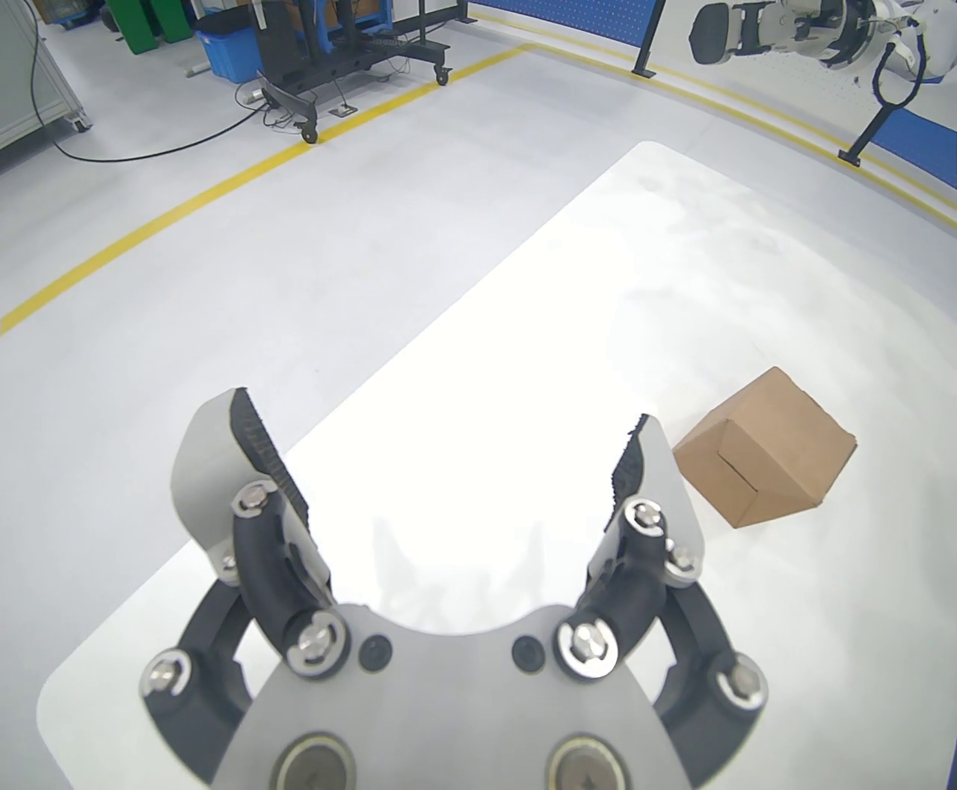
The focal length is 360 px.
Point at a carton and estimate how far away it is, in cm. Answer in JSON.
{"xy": [765, 448], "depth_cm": 23.7}
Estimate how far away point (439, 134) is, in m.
1.760
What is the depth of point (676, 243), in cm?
46.7
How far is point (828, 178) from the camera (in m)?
1.802
